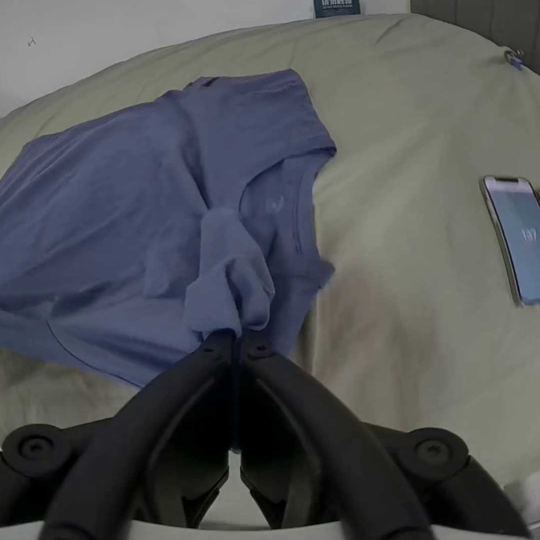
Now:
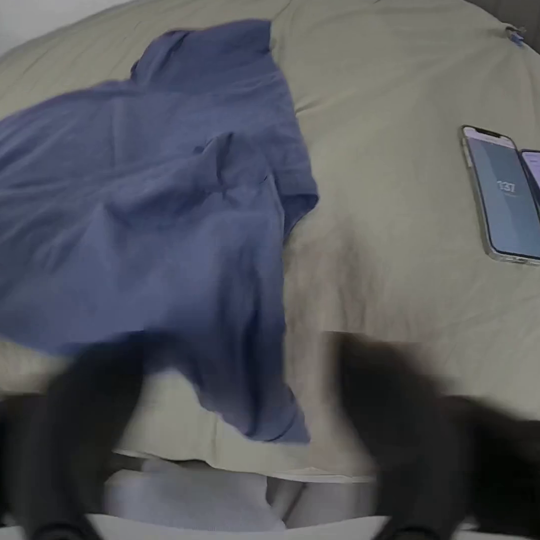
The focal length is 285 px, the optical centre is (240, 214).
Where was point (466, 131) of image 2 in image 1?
[487, 183]
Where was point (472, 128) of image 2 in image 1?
[492, 178]
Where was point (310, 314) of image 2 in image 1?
[370, 393]
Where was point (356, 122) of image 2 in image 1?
[386, 194]
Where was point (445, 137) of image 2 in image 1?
[469, 195]
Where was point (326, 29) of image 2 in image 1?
[337, 85]
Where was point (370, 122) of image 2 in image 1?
[399, 191]
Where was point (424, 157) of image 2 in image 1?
[453, 221]
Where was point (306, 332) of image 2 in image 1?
[367, 411]
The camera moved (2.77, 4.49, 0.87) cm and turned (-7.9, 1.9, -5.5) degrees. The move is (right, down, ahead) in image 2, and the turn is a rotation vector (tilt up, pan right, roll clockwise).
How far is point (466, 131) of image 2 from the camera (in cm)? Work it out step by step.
Match in image 1: (487, 183)
Lens distortion: too large to triangulate
Estimated depth ≈ 22.1 cm
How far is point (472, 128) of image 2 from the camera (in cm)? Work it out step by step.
Match in image 1: (492, 178)
Lens distortion: too large to triangulate
Estimated depth ≈ 22.1 cm
